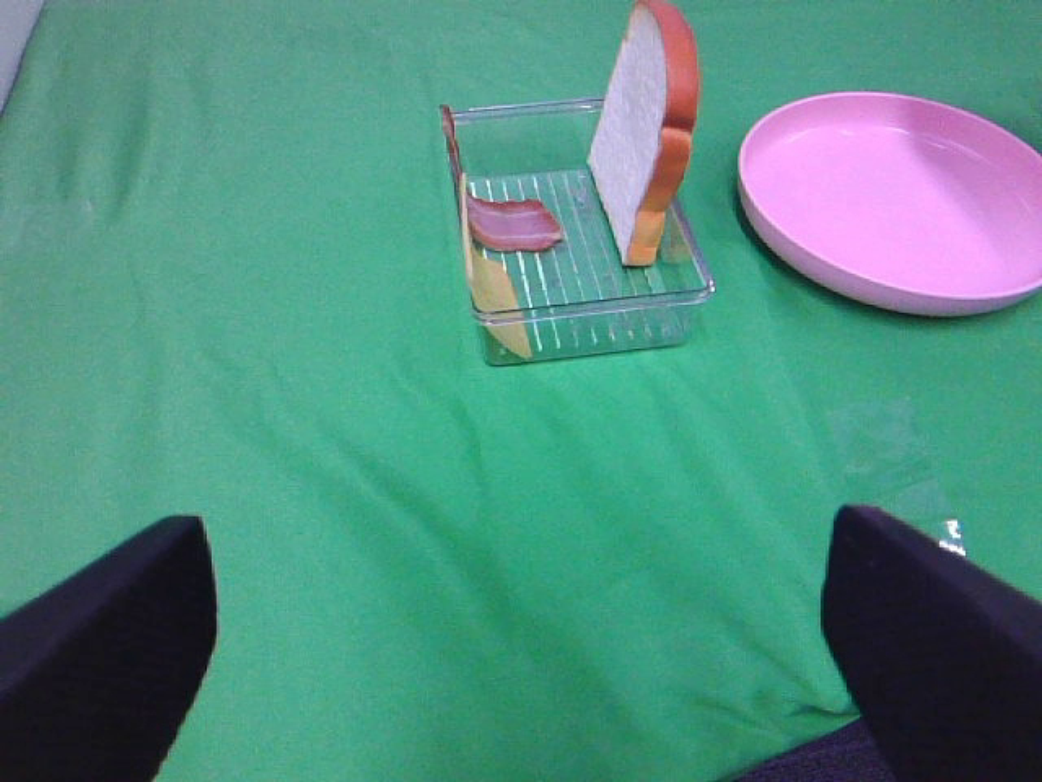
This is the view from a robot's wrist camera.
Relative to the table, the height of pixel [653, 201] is 0.06 metres.
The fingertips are 0.25 metres off the table.
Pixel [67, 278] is 0.00 metres above the table.
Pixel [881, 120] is 0.02 metres above the table.
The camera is 0.36 metres above the table.
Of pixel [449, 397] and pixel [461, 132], pixel [461, 132] is higher.
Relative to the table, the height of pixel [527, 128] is 0.03 metres.
